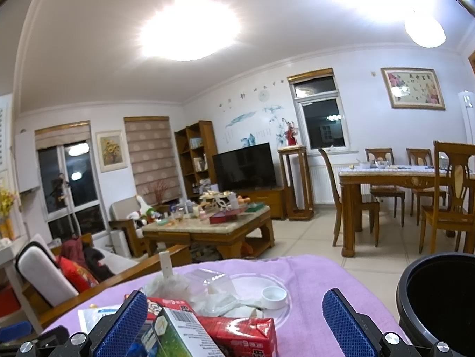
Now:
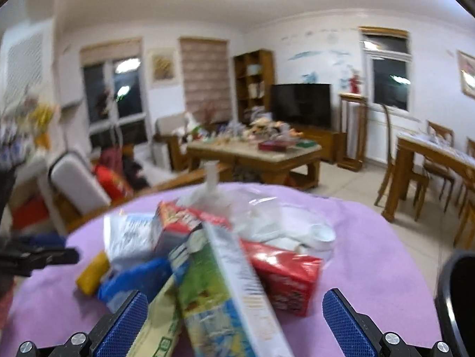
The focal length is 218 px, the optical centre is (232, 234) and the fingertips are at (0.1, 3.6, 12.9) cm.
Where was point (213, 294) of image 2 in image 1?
out of view
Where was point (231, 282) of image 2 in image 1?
[195, 353]
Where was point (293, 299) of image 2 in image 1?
out of view
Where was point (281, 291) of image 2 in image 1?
[244, 352]
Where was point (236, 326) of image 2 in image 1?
out of view
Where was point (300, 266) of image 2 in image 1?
[256, 328]
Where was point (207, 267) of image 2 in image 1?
[173, 345]
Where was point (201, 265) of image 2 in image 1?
[168, 344]
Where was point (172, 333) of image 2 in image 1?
out of view
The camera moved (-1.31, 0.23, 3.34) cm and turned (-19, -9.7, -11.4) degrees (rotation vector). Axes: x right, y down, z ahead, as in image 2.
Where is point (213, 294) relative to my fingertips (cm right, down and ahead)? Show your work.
Same point in image 1: out of view, so can't triangulate
Depth ~ 13.2 cm
Right of the camera = (x - centre x) * depth / focal length = (213 - 232) * 13.2 / 218 = -1.2 cm
Down from the camera = (y - centre y) * depth / focal length = (294 - 234) * 13.2 / 218 = 3.6 cm
Offset = (right, down, depth) - fingertips = (-1.2, 3.6, 13.2) - (0.1, 3.6, 12.9) = (-1.3, 0.0, 0.3) cm
Between the fingers? yes
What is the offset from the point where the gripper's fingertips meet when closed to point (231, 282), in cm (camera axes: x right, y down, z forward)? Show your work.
Same point in image 1: (195, 353)
Lens distortion: too large to triangulate
Depth ~ 12.9 cm
Right of the camera = (x - centre x) * depth / focal length = (231 - 232) * 12.9 / 218 = -0.1 cm
Down from the camera = (y - centre y) * depth / focal length = (282 - 234) * 12.9 / 218 = 2.8 cm
Offset = (right, down, depth) - fingertips = (-0.1, 2.8, 12.9) - (0.1, 3.6, 12.9) = (-0.2, -0.8, 0.0) cm
Between the fingers? yes
